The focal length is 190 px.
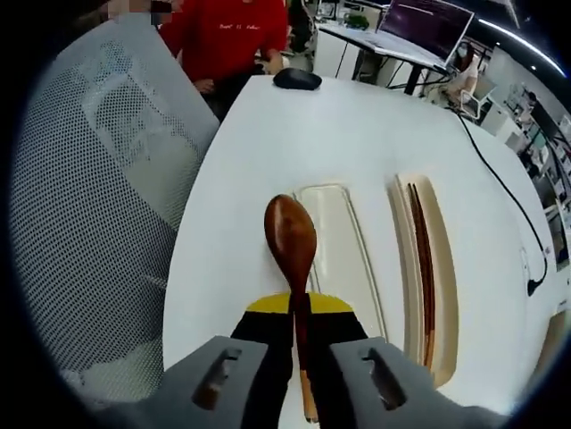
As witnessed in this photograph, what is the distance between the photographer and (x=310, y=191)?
20.0cm

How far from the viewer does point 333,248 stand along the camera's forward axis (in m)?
0.17

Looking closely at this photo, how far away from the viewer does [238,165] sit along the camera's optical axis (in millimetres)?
217

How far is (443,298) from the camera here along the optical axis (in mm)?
124

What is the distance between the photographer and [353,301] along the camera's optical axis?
14.3 centimetres

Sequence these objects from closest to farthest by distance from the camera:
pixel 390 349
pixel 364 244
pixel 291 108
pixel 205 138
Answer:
pixel 390 349
pixel 364 244
pixel 205 138
pixel 291 108

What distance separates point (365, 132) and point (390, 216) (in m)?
0.14

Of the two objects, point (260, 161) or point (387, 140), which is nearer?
point (260, 161)

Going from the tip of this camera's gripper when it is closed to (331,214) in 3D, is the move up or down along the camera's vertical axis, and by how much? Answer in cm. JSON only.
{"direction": "up", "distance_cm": 5.0}

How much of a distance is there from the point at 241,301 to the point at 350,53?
2000 millimetres

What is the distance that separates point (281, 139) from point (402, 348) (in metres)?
0.28

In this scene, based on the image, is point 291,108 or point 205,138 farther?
point 291,108

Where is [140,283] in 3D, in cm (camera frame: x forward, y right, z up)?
(13.2, -15.6, -7.5)

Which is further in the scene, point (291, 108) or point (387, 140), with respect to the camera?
point (291, 108)

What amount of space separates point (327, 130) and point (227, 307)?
253 mm

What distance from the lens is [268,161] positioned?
0.725ft

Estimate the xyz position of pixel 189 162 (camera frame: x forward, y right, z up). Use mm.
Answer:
(216, -139, 62)

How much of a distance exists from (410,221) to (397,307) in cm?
8.7

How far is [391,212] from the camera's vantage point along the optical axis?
18.9 centimetres

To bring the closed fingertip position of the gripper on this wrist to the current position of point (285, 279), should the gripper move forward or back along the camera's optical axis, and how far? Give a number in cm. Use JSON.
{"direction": "forward", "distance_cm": 2.6}

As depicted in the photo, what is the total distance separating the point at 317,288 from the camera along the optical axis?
150mm

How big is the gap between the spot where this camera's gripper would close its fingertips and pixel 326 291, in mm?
30

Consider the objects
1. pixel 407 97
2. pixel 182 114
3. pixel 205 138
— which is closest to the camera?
pixel 182 114

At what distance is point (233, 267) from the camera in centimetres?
15.6

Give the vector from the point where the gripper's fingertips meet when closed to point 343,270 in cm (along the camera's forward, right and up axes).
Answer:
(3.0, 3.1, 0.1)

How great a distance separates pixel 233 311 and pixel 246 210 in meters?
0.10

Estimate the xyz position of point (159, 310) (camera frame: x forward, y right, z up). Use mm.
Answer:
(145, -150, -111)
